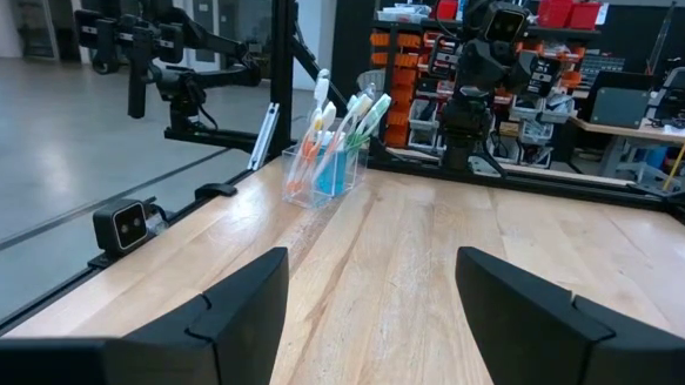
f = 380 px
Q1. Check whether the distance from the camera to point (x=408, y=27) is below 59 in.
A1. no

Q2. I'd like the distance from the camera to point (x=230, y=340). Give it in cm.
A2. roughly 6.3 cm

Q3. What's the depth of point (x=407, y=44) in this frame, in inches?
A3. roughly 107.2 in

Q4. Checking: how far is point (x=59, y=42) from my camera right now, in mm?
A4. roughly 4831 mm

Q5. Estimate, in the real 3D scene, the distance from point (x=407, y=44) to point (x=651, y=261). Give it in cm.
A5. roughly 250.5 cm

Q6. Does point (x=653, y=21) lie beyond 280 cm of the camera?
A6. yes

